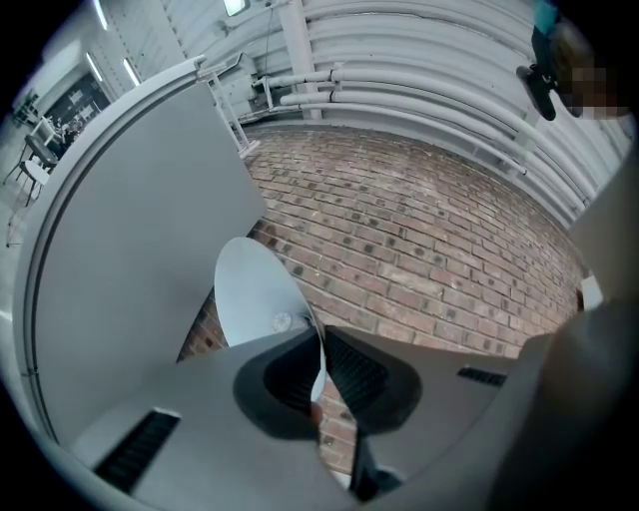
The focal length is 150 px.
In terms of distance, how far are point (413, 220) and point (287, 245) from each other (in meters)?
0.52

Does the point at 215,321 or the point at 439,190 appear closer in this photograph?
the point at 215,321

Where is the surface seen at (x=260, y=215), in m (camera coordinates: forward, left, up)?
(0.561, 0.236, 0.155)

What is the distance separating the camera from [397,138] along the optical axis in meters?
0.86

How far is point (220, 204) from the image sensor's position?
0.39 m

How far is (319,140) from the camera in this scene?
0.92 m

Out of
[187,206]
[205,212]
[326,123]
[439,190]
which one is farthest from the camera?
[326,123]

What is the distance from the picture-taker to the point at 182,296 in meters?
0.35

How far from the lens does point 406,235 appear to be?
52.8cm

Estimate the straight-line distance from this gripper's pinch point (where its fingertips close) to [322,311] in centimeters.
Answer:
36.6

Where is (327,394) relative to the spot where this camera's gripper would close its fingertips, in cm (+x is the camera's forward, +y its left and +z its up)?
(23.4, -1.5, -35.5)

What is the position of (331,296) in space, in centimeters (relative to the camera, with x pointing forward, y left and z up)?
(47.0, -3.8, -13.6)

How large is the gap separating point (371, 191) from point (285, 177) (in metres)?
0.47

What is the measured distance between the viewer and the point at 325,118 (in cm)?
123.9

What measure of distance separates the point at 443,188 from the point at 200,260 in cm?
108.5

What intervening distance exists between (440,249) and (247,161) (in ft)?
4.16

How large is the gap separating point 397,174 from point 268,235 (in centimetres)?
70.9

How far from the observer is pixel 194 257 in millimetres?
366

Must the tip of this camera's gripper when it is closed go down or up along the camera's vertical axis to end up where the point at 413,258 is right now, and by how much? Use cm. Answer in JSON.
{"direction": "up", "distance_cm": 3.7}

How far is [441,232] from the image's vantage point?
1.679 feet

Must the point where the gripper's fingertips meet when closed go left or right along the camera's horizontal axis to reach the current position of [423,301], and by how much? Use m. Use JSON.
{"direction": "right", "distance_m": 0.326}

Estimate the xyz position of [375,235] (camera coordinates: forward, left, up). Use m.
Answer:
(0.545, -0.209, 0.073)

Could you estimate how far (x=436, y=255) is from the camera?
476mm

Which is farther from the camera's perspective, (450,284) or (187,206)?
(450,284)

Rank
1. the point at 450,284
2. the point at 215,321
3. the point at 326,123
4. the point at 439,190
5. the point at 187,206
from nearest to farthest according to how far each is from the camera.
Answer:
1. the point at 187,206
2. the point at 450,284
3. the point at 215,321
4. the point at 439,190
5. the point at 326,123

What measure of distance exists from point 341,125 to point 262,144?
680mm

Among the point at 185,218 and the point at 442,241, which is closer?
the point at 185,218
